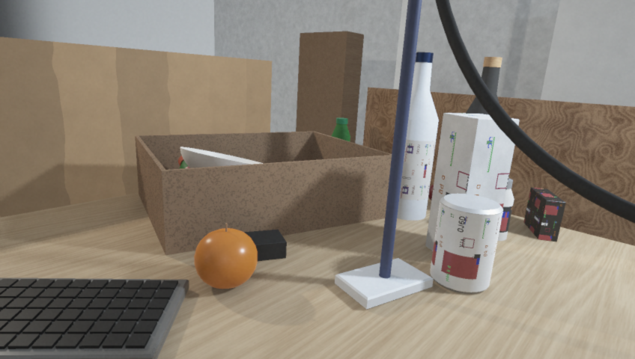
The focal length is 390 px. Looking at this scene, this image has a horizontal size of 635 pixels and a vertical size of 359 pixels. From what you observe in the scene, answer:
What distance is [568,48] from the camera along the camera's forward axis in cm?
179.9

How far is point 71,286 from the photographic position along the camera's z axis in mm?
422

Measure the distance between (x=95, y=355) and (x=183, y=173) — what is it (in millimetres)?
250

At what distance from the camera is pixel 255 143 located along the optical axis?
881mm

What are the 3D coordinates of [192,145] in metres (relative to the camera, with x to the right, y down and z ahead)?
(-0.259, -0.071, 0.812)

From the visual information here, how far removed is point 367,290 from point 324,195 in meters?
0.228

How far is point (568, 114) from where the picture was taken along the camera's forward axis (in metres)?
0.952

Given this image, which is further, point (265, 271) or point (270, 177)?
point (270, 177)

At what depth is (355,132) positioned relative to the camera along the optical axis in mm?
2852

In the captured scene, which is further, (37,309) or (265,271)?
(265,271)

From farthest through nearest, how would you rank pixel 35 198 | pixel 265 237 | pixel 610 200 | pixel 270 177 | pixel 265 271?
pixel 35 198
pixel 270 177
pixel 265 237
pixel 265 271
pixel 610 200

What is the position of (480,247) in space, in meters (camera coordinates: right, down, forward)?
(0.194, 0.081, 0.465)

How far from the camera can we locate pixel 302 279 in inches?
19.57

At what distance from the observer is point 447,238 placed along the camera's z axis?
0.480m

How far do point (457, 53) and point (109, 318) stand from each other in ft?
1.348

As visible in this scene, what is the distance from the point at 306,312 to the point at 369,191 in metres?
0.314

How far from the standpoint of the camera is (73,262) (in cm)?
50.7
